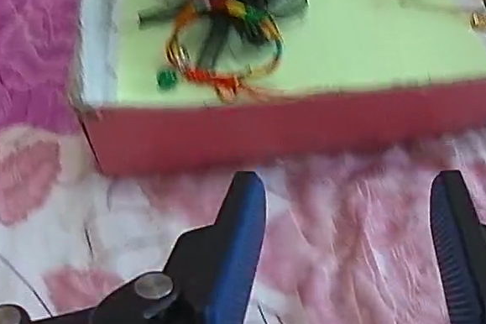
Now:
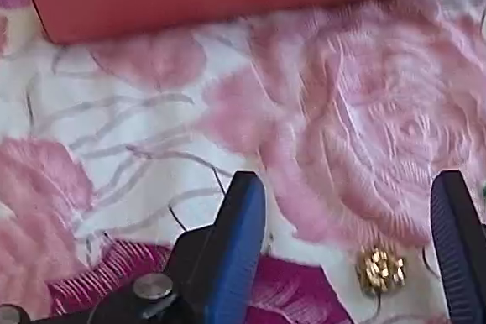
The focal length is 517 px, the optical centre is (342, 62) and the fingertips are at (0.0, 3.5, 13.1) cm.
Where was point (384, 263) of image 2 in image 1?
out of view
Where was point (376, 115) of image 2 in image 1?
[398, 257]
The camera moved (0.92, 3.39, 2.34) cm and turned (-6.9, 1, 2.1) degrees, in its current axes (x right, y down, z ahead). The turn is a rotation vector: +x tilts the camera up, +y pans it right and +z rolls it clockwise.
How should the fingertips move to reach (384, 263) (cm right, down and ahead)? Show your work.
Match in image 1: out of view, so can't triangulate
Depth by eye ~ 13.8 cm
Right of the camera ~ 1.2 cm
Down from the camera ~ 5.7 cm
Offset = (right, down, depth) - fingertips = (1.2, 5.7, 13.8) - (0.0, 3.5, 13.1) = (1.2, 2.2, 0.7) cm
Between the fingers? no
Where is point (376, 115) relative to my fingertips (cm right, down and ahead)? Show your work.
Match in image 1: (398, 257)
Lens distortion: too large to triangulate
Depth by eye ~ 17.4 cm
Right of the camera = (x - centre x) * depth / focal length = (376 - 342) * 17.4 / 517 = 1.1 cm
Down from the camera = (y - centre y) * depth / focal length = (115 - 62) * 17.4 / 517 = 1.8 cm
Offset = (right, down, depth) - fingertips = (1.1, 1.8, 17.4) - (0.0, 3.5, 13.1) = (1.1, -1.7, 4.3) cm
Between the fingers? no
